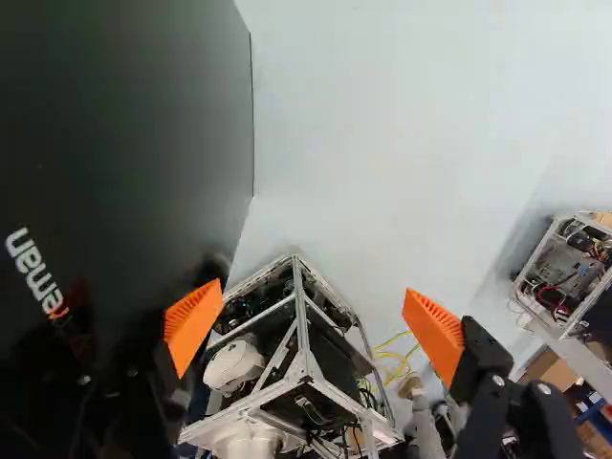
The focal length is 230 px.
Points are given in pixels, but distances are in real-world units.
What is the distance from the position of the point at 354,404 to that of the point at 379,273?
0.625m

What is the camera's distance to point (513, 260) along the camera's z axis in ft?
3.942

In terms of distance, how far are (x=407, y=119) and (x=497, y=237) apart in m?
0.767

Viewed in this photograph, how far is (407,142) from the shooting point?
32.12 inches

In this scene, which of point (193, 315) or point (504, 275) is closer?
point (193, 315)

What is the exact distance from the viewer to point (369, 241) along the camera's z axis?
1006mm

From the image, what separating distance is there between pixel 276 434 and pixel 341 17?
110.9 cm

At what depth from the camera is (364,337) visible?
1044 millimetres

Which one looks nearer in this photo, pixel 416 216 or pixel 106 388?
pixel 106 388

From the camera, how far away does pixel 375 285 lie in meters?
1.151

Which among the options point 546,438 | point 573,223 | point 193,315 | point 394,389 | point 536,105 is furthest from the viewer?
point 394,389

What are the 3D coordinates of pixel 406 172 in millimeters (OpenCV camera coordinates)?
(347, -263, 873)

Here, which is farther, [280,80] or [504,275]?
[504,275]

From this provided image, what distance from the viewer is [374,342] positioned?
1401 millimetres

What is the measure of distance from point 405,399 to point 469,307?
1.033 meters

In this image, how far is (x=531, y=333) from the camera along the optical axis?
5.347 ft

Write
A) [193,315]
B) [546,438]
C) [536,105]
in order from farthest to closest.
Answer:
1. [536,105]
2. [193,315]
3. [546,438]

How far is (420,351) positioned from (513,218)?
3.312 feet

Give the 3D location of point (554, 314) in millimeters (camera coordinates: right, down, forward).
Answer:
(1137, 347, 1069)

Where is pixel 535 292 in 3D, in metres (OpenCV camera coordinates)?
(1.093, 0.251, 1.122)

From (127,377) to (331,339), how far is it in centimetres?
74.1

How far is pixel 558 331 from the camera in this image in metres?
1.023

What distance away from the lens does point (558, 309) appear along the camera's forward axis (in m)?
1.053
